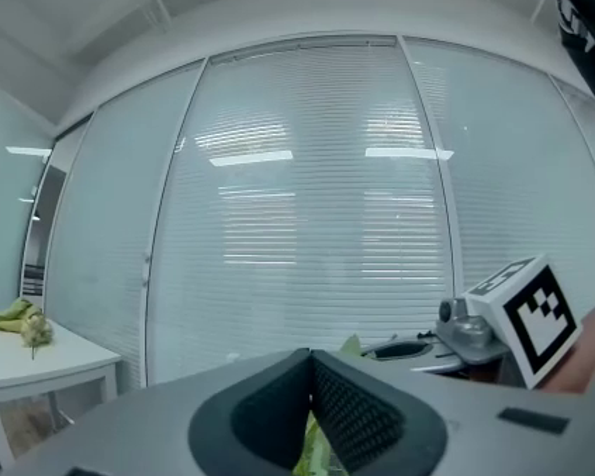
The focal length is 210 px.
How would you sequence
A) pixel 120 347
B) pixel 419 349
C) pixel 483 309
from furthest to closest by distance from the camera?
1. pixel 120 347
2. pixel 419 349
3. pixel 483 309

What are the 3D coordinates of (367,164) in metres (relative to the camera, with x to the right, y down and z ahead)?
(0.250, -0.268, 0.719)

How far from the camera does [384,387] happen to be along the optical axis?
6.4 centimetres

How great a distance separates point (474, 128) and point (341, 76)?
637mm

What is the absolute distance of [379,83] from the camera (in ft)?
2.64

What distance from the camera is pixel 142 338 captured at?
27.33 inches

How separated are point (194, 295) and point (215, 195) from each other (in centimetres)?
38.7

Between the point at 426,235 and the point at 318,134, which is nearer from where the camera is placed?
the point at 426,235

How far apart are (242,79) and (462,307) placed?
127.7 centimetres

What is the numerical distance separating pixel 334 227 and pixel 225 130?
0.66m

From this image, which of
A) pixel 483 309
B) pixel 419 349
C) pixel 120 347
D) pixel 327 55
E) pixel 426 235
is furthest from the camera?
pixel 327 55

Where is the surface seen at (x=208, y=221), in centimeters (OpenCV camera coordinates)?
(-33.7, -6.3, 77.9)

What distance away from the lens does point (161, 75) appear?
1124 millimetres

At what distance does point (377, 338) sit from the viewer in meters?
0.58

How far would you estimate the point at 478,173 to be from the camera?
0.63 m

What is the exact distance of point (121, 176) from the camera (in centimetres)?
93.2

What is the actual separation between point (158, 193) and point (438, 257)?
1.11 meters

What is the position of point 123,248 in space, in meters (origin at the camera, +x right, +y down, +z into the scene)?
(-0.787, 0.041, 0.814)

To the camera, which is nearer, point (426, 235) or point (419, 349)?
point (419, 349)

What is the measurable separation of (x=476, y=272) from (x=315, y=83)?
101.2cm

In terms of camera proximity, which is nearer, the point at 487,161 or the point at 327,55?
the point at 487,161

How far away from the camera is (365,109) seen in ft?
2.56

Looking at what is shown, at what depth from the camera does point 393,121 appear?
29.31 inches
